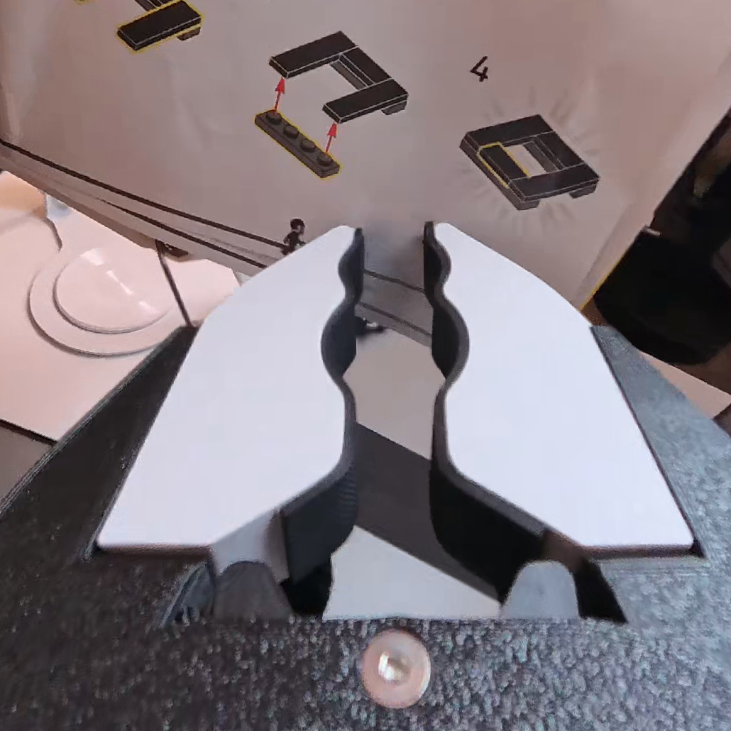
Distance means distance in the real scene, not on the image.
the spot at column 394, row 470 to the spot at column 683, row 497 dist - 237 mm.
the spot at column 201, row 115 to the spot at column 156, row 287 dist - 207 mm.
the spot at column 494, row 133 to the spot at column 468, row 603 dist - 222 mm.
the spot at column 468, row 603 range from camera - 276 mm.
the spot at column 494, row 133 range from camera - 117 mm.
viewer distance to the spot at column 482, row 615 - 275 mm.
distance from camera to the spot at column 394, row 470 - 303 mm.
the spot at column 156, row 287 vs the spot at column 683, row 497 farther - The spot at column 156, row 287.
